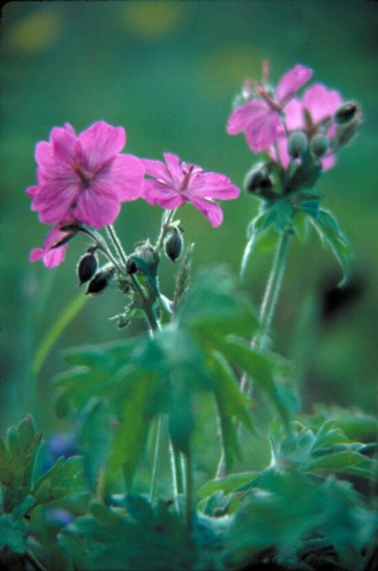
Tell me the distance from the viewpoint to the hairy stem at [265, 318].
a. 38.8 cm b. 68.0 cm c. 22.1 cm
a
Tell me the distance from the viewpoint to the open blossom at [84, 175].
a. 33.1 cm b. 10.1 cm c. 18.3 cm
a
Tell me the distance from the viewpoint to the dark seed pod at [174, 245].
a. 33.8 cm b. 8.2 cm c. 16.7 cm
a
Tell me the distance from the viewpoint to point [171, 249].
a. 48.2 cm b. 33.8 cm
b
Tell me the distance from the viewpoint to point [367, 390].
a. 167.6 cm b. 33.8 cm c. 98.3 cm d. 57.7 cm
d
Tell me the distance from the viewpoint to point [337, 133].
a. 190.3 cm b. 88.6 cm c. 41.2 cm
c
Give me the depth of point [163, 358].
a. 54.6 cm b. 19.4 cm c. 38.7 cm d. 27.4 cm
d
